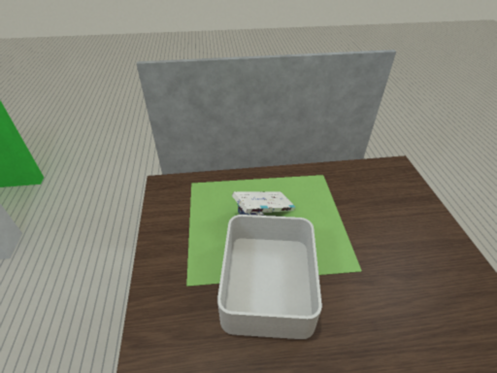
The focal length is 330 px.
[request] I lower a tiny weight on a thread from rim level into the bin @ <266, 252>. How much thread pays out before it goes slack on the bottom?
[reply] 9.3cm.
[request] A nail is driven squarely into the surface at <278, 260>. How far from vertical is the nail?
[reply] 0°.
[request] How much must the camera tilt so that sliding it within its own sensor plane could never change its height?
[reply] 47°.
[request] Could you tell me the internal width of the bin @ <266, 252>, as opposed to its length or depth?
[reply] 20.5cm.
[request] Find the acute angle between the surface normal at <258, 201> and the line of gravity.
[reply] 27°.
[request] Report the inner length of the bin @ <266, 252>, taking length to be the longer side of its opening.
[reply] 25.8cm.
